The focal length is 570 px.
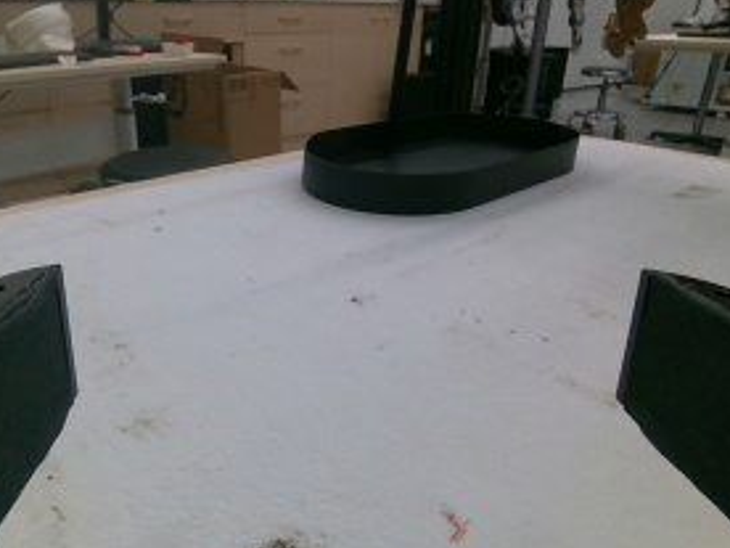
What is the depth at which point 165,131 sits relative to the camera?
2.369 metres

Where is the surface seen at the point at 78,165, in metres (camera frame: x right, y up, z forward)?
(-0.986, 0.374, 1.846)

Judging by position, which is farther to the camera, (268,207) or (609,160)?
(609,160)

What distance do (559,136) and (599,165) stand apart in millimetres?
54

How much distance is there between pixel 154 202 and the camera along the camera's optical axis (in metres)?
0.419

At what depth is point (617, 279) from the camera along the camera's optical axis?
335mm

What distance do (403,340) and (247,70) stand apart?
87.22 inches

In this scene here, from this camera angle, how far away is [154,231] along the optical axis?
360 millimetres

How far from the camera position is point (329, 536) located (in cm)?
15.2

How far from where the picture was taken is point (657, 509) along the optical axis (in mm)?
175

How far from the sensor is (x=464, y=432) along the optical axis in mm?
199

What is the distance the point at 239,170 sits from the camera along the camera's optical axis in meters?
0.525

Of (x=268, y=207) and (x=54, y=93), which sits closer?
(x=268, y=207)

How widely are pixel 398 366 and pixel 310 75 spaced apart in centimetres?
295.8

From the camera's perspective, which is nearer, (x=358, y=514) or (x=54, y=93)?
(x=358, y=514)

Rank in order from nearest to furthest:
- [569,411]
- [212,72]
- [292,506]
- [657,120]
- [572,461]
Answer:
[292,506] → [572,461] → [569,411] → [212,72] → [657,120]

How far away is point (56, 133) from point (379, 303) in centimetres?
187.0

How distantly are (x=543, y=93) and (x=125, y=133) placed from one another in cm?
314.7

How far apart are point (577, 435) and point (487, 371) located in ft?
0.139

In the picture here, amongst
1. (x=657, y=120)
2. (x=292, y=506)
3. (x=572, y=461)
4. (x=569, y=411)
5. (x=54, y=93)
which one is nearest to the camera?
(x=292, y=506)

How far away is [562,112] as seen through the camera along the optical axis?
4323 mm

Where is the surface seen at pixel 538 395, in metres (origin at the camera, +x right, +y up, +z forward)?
(0.063, -0.045, 0.223)

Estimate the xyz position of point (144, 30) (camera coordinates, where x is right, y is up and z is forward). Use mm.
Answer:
(-909, 1006, 2230)
